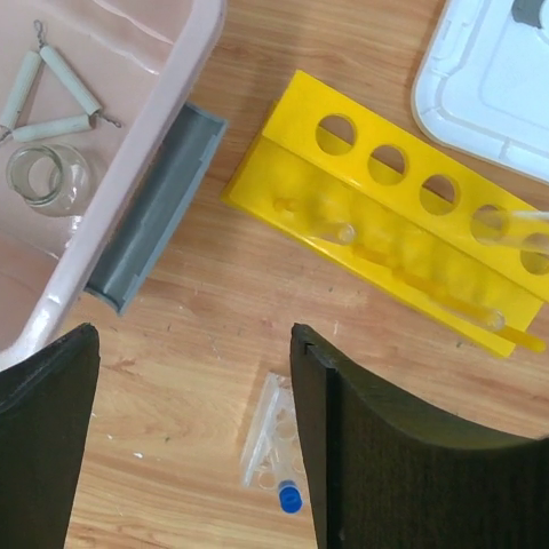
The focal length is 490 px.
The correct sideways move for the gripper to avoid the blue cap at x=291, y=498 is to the left.
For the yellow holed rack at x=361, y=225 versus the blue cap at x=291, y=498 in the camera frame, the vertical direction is up.
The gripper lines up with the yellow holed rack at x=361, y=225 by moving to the right.
